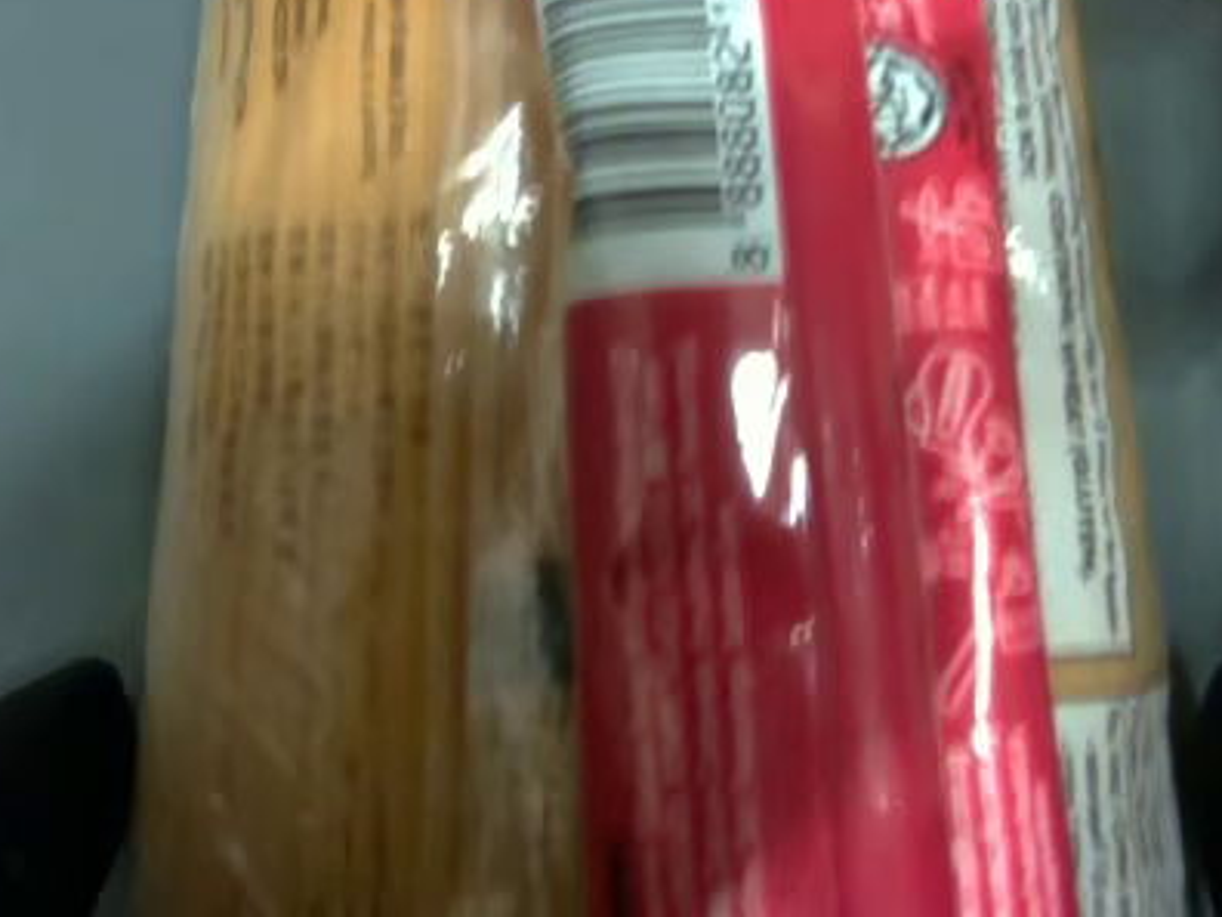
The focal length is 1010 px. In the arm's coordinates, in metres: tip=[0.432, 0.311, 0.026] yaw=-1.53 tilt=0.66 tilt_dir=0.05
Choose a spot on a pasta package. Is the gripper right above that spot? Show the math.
Pasta package: pixel (356, 705)
Spot straight below the gripper: (634, 719)
Error right in the picture: about -0.018 m
Error up in the picture: about 0.005 m
Picture right, in the arm's axes = (cos(yaw), sin(yaw)) = (cos(-1.53), sin(-1.53)) = (0.041, -0.999)
Picture up, in the arm's axes = (-sin(yaw), cos(yaw)) = (0.999, 0.041)
Move = error right * picture right + error up * picture up = -0.018 * (0.041, -0.999) + 0.005 * (0.999, 0.041) = (0.004, 0.018) m
Goal = tip + move = (0.432, 0.311) + (0.004, 0.018) = (0.436, 0.329) m
Length of the move = sqrt(0.004^2 + 0.018^2) = 0.018 m
Lined up (within 0.02 m)? 0.018 < 0.02, so yes
